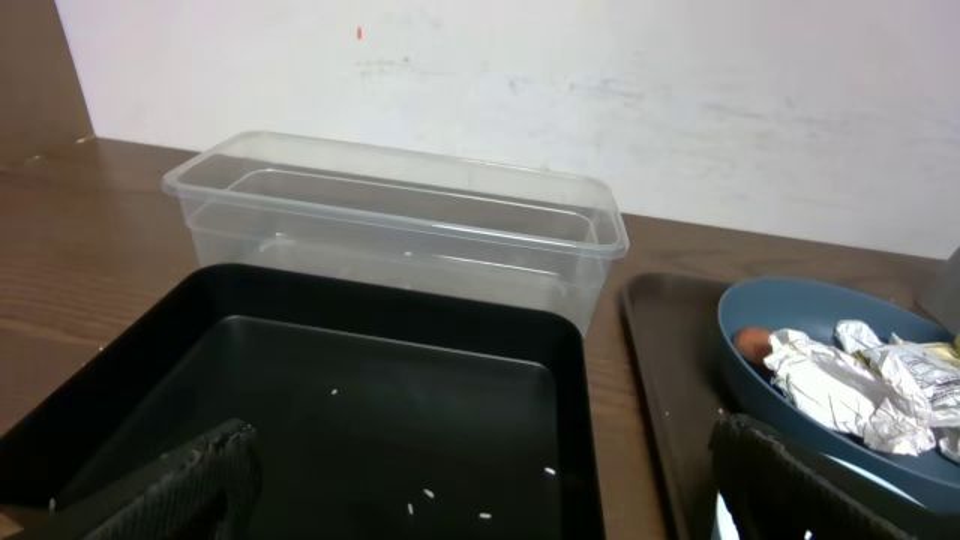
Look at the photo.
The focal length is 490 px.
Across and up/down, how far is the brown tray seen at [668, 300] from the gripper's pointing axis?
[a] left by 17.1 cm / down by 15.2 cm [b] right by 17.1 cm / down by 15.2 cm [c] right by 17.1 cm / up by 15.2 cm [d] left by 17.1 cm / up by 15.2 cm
b
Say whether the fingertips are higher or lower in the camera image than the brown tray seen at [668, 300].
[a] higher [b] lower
b
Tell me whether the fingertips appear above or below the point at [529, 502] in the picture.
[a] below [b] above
b
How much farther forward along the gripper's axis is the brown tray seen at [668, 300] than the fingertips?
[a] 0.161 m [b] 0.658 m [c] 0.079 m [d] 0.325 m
d
